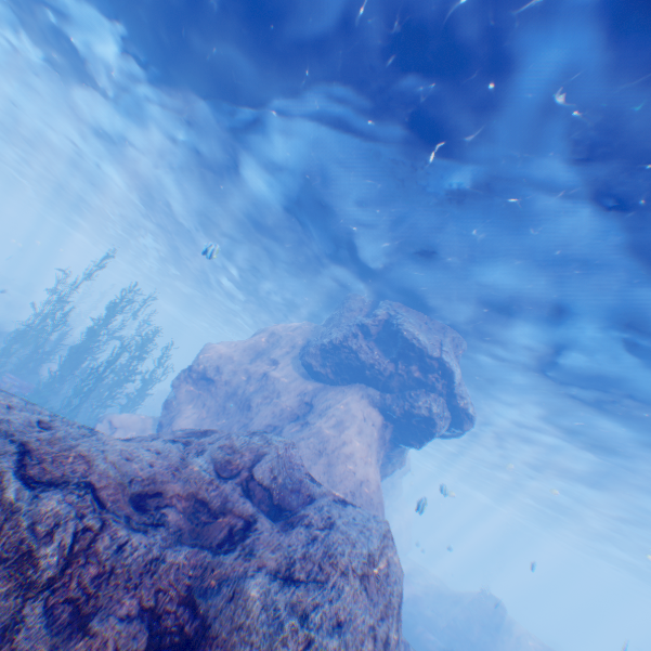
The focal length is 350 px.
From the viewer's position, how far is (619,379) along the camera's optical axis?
11.7 m

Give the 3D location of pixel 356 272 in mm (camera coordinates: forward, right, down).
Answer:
(14802, 1319, -2276)

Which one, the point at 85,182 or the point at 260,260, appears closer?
the point at 260,260

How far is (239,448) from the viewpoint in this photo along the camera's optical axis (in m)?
6.95

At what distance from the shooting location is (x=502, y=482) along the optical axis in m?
37.2

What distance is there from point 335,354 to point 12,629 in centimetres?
1176

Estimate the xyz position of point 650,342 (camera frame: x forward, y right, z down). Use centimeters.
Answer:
(962, 882, 46)

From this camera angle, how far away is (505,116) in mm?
6620

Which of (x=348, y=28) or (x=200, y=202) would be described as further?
(x=200, y=202)

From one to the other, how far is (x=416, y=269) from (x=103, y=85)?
13480 mm

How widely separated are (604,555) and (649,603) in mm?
32763

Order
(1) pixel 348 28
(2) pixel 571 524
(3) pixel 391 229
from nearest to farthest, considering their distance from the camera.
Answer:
(1) pixel 348 28 → (3) pixel 391 229 → (2) pixel 571 524

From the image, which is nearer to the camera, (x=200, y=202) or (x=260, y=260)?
(x=200, y=202)

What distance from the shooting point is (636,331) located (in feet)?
31.3

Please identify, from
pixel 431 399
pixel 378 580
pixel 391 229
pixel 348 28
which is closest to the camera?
pixel 378 580

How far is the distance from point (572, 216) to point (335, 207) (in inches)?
264

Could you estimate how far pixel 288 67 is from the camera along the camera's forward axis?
809cm

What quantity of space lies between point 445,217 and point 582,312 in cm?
476

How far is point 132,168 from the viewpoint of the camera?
17.8 meters

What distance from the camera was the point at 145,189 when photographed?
19342mm

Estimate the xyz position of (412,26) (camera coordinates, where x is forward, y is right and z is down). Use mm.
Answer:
(6138, 1528, -5308)

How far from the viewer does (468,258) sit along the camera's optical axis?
413 inches

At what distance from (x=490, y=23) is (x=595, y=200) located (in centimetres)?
397
